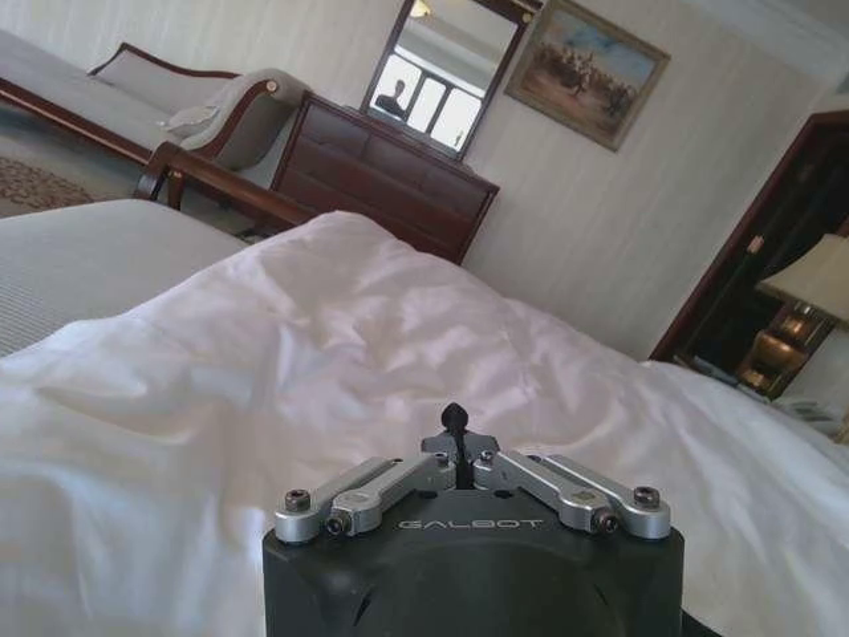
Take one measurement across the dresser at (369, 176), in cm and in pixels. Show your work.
Actual span ~ 112.3 cm
Opposite edges: (288, 141), (479, 225)
Apparent span = sqrt((479 - 288)**2 + (225 - 141)**2) = 209 px
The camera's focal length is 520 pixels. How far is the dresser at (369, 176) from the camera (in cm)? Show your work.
Distance from the camera = focal length * actual span / apparent span = 520 * 112.3 / 209 = 279.4 cm
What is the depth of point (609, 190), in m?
3.333
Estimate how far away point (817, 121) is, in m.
3.057
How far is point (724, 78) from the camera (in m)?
3.124
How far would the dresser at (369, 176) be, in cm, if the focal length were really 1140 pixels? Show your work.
Distance from the camera = focal length * actual span / apparent span = 1140 * 112.3 / 209 = 612.5 cm
